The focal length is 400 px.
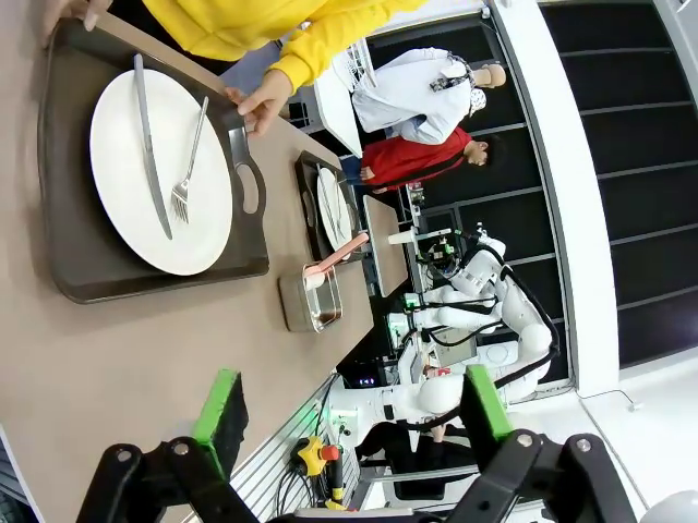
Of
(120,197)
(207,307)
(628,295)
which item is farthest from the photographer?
(628,295)

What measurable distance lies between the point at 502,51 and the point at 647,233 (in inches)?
94.05

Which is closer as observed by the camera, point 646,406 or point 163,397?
point 163,397

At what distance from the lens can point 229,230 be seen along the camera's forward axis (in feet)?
1.742

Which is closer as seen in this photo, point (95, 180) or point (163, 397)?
point (95, 180)

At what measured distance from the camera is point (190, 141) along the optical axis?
490 millimetres

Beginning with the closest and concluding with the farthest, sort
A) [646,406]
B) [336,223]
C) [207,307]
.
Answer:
[207,307] < [336,223] < [646,406]

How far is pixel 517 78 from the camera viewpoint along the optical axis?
3432mm

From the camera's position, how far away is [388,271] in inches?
95.87

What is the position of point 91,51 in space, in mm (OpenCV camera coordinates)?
(-283, -239, 325)

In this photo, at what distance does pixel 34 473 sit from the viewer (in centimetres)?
20.4

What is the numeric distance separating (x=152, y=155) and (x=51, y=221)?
0.514 ft

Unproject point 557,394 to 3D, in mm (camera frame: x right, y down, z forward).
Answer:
(2293, 1388, 3746)

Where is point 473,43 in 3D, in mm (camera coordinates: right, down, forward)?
(1281, -2277, 3427)

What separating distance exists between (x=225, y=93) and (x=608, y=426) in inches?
148.38

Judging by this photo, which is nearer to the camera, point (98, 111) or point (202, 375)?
point (98, 111)

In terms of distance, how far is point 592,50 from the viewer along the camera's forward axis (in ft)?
10.187

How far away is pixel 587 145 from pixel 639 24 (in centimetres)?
174.6

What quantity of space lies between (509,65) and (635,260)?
7.817 ft

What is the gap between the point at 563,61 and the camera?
3216 mm

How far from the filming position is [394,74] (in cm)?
184.0

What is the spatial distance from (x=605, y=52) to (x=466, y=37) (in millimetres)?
1540

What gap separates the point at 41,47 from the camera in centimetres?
25.9
